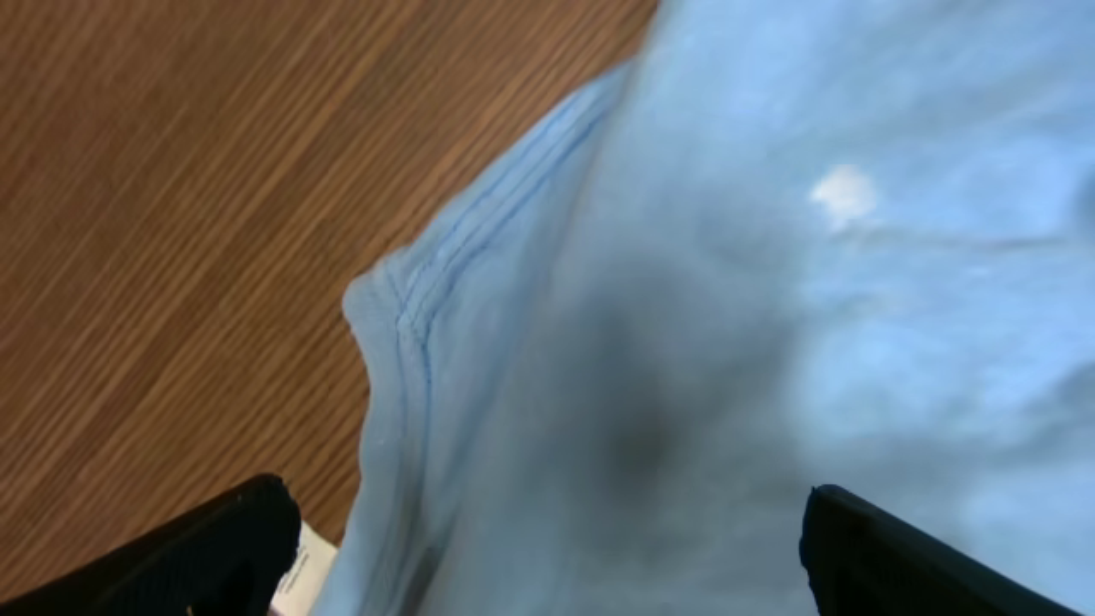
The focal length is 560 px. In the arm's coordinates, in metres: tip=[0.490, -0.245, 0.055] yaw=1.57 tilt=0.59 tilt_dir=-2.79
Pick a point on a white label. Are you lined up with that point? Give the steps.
White label: at (298, 587)
Going straight down, the gripper lands at: (589, 454)
Error right in the image ≈ -0.087 m
Error up in the image ≈ -0.043 m
Image right, in the arm's axes = (cos(yaw), sin(yaw)) = (cos(1.57), sin(1.57)) = (0.001, 1.000)
Image up, in the arm's axes = (-sin(yaw), cos(yaw)) = (-1.000, 0.001)
Move = error right × image right + error up × image up = -0.087 × (0.001, 1.000) + (-0.043) × (-1.000, 0.001) = (0.043, -0.087) m
Goal = tip + move = (0.490, -0.245) + (0.043, -0.087) = (0.533, -0.332) m
Distance to move = √(0.043² + (-0.087)²) = 0.097 m
Lined up (within 0.02 m)? 0.097 ≥ 0.02, so no
